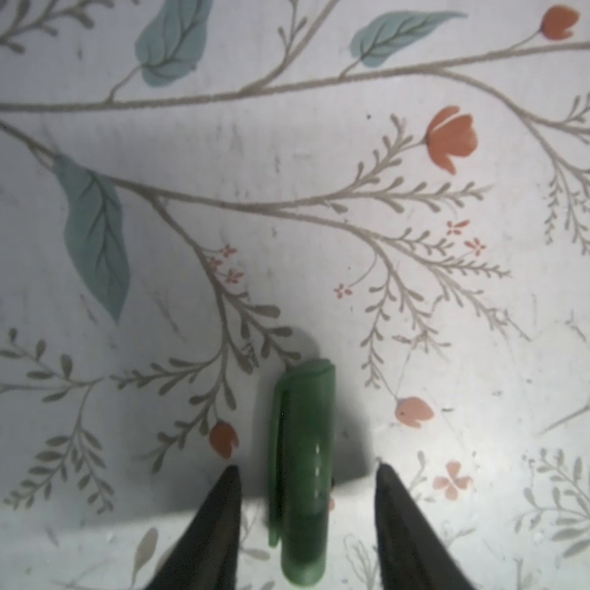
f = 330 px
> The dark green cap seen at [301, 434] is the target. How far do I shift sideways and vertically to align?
Left: 0.001 metres; up: 0.019 metres.
